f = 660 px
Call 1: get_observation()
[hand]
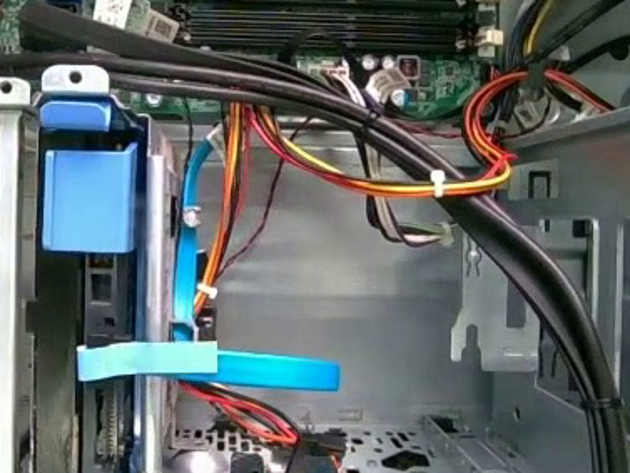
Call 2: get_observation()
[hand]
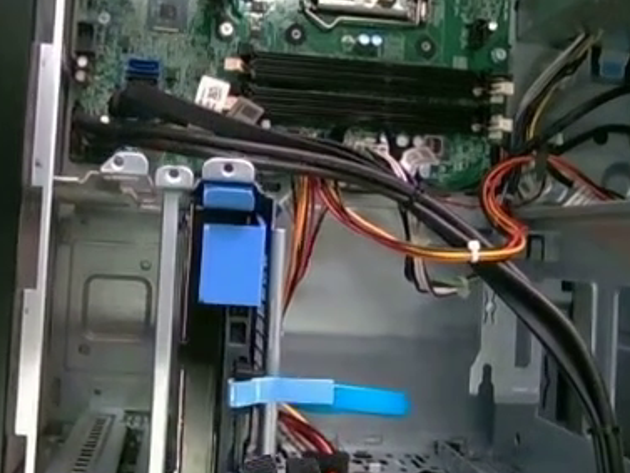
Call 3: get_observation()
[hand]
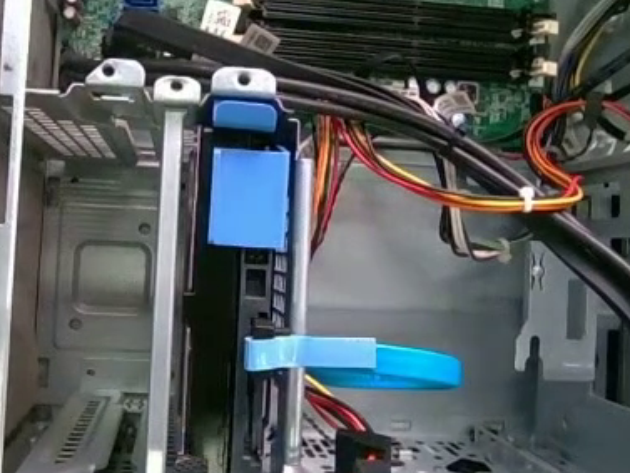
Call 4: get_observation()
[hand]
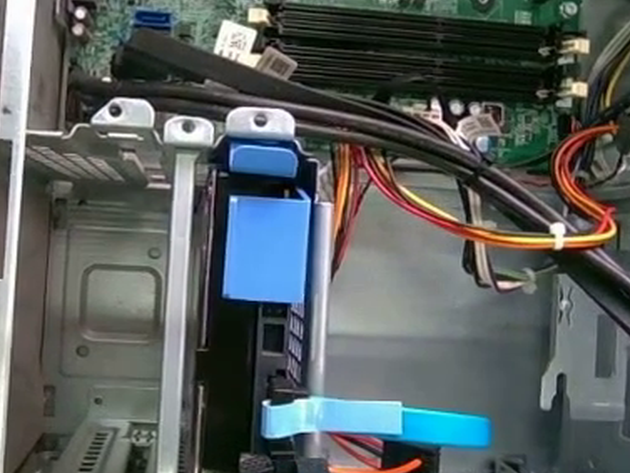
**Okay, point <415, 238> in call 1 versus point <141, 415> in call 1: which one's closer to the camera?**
point <141, 415> in call 1

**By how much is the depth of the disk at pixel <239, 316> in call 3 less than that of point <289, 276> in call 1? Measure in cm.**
15.0

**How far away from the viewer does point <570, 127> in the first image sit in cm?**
24.8

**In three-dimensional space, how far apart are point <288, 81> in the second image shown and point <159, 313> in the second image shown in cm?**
18.4

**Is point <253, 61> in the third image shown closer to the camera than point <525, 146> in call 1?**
yes

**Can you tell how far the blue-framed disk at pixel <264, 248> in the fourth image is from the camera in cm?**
16.5

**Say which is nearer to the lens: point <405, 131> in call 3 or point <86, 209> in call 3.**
point <405, 131> in call 3

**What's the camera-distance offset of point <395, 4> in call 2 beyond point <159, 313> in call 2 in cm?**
15.8

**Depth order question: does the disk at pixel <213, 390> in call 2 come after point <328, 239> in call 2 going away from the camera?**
no

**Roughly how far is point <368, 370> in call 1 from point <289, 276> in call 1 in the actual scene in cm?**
6.1

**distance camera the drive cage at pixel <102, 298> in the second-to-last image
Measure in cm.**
31.5

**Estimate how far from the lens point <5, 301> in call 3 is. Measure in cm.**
15.4

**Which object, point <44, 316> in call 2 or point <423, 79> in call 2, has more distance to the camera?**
point <423, 79> in call 2

